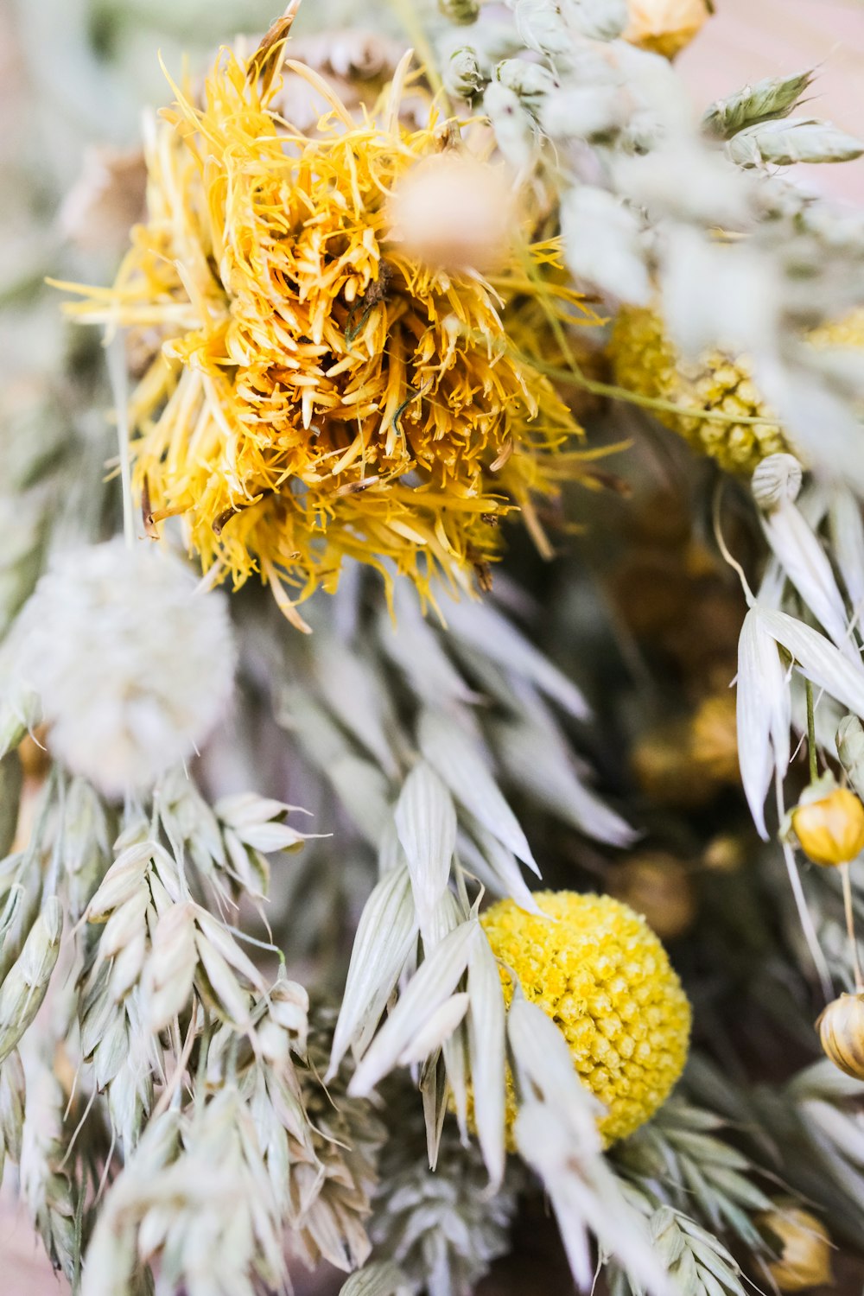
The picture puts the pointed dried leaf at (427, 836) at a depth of 12.5 centimeters.
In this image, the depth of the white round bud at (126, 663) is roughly 11.5 centimeters.
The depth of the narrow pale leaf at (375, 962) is 11.7 centimeters.
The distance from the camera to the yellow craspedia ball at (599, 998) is 11.6 centimeters.
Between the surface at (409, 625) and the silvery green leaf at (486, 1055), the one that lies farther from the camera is the surface at (409, 625).
